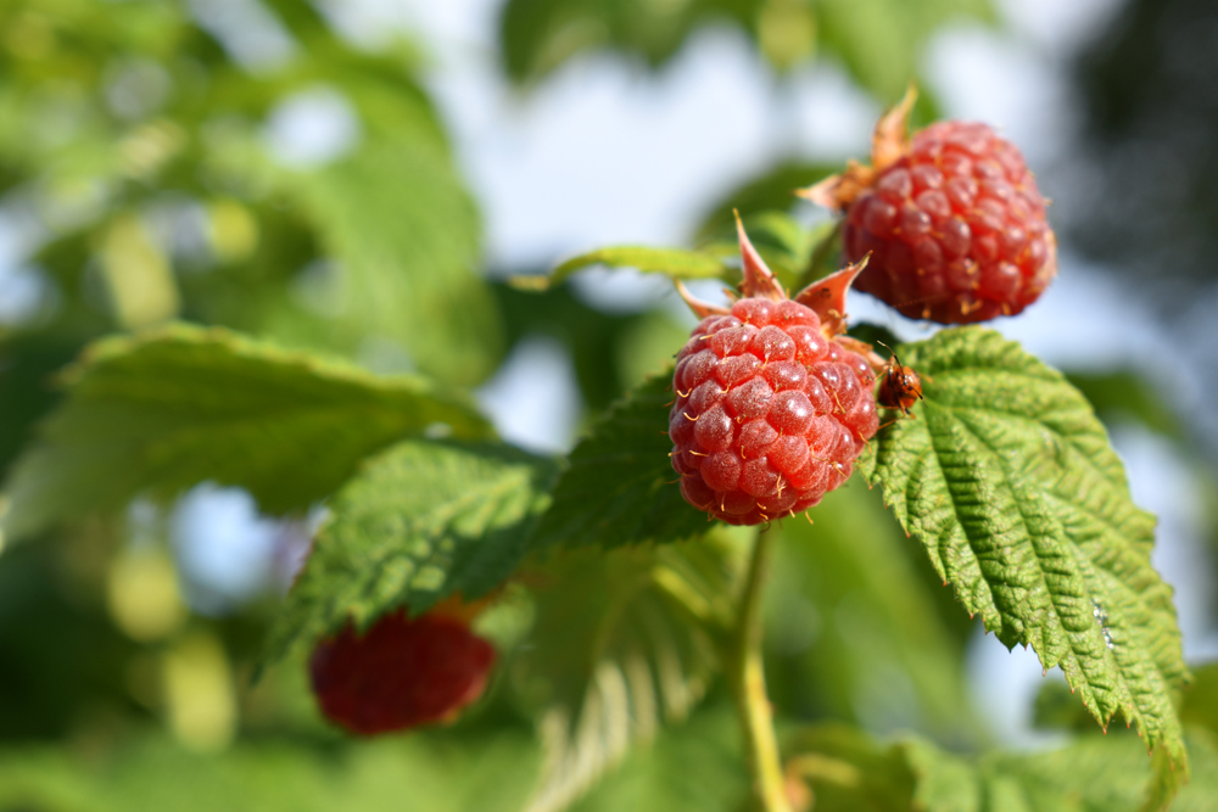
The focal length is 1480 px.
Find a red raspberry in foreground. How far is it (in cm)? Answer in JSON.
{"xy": [769, 399], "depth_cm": 11.2}
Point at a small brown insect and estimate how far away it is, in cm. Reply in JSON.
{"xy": [899, 385], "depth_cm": 11.9}
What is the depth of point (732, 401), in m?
0.112
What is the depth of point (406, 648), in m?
0.159
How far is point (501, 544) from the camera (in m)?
0.136
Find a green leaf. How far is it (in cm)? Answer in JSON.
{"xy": [1034, 525], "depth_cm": 11.5}
